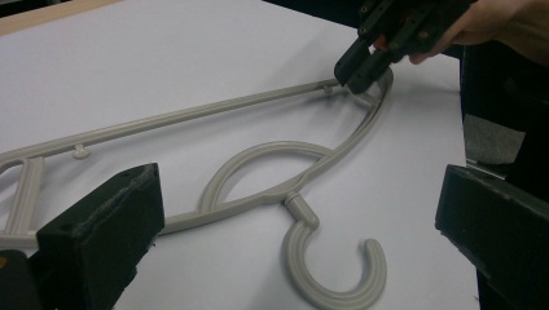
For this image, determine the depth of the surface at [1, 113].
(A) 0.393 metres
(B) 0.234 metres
(B) 0.234 metres
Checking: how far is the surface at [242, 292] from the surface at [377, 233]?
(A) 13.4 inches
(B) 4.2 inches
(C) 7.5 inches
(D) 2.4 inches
(B) 4.2 inches
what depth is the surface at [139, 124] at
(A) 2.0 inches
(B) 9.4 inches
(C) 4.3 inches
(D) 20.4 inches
(B) 9.4 inches
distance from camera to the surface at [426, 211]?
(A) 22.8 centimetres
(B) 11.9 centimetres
(A) 22.8 centimetres
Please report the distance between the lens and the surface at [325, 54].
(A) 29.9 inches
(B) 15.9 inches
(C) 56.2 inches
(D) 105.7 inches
(B) 15.9 inches
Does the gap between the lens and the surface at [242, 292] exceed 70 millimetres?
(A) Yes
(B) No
(A) Yes
